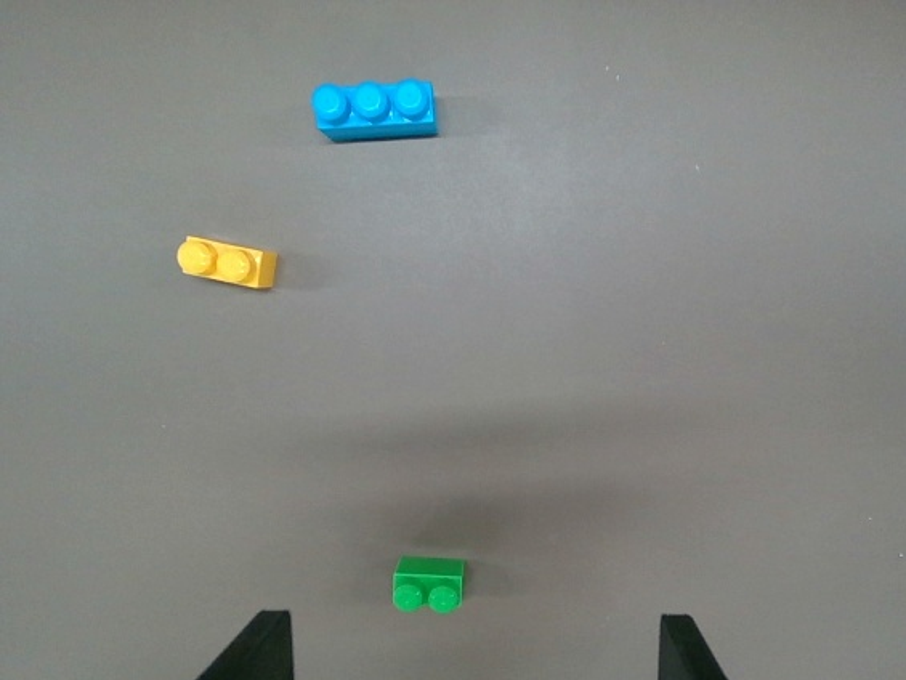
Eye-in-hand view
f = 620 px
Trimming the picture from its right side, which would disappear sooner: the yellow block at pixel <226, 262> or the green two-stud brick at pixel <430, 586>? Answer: the green two-stud brick
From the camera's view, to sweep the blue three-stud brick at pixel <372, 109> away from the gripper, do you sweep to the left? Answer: yes
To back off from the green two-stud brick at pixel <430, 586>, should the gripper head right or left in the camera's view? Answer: right
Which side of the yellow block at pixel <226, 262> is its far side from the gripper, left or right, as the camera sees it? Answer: left
